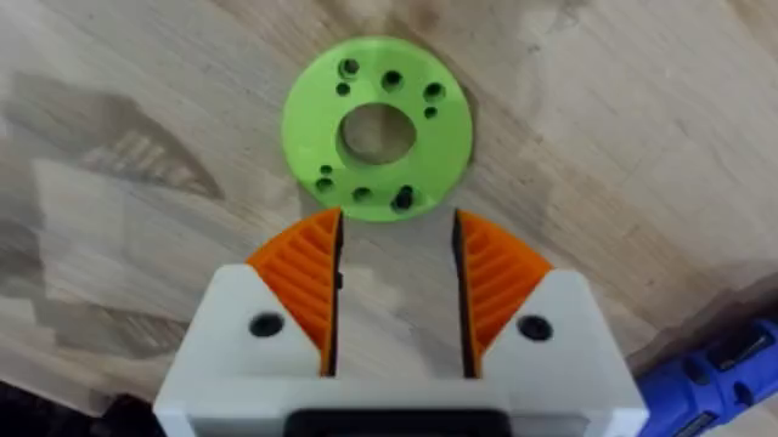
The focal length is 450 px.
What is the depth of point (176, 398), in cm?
10.8
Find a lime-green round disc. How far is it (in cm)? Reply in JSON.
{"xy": [373, 71], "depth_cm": 19.5}
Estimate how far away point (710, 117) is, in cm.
23.1
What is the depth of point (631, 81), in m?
0.221
